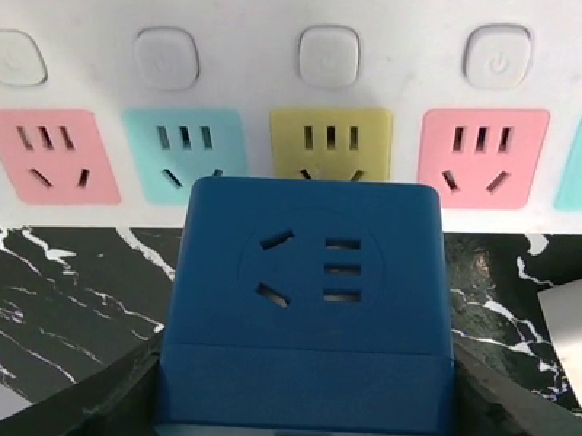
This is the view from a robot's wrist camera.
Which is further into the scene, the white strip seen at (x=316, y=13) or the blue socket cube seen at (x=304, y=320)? white strip
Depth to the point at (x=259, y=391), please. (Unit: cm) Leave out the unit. 10.6
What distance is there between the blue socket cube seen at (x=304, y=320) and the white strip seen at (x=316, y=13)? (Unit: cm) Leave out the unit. 7.4
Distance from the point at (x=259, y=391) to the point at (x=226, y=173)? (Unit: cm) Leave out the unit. 8.2
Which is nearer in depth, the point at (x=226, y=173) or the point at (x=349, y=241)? point at (x=349, y=241)
